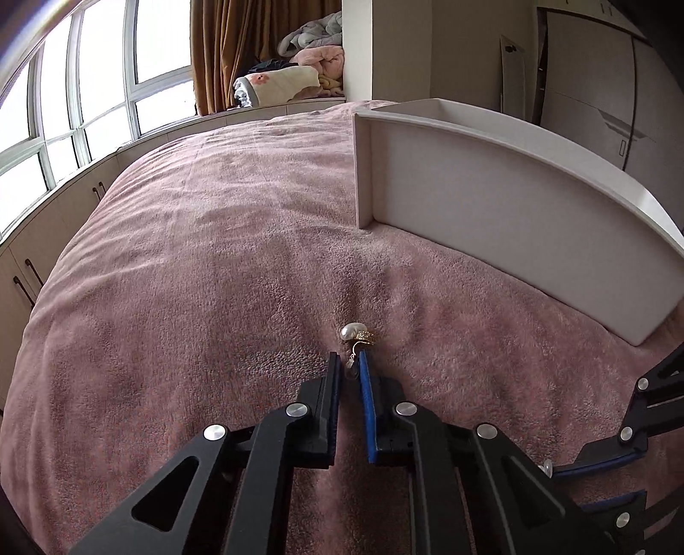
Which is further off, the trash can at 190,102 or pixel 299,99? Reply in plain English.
No trash can in view, so I can't say.

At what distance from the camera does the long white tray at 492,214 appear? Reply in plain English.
The z-distance from the camera to the long white tray at 492,214 is 149 mm.

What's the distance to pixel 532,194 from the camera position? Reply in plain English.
The camera sees pixel 532,194 at a depth of 120 mm.

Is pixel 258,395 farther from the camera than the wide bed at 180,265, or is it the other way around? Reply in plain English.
Checking pixel 258,395 against the wide bed at 180,265, the farther from the camera turns out to be the wide bed at 180,265.

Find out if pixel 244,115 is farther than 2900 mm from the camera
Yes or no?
No

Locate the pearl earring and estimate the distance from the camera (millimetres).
357,337, 126 mm

